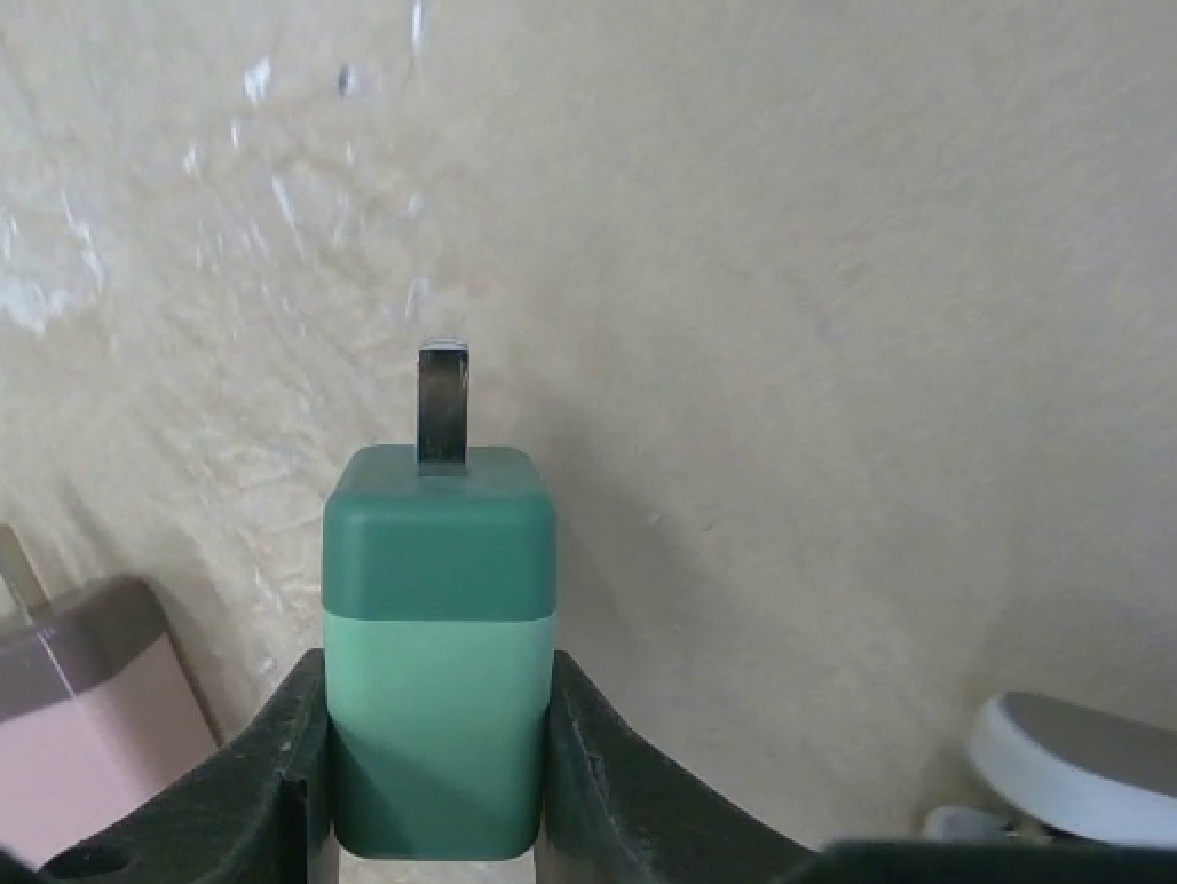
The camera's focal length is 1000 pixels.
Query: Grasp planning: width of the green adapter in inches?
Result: 1.0 in
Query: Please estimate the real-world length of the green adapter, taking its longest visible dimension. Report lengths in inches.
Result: 2.5 in
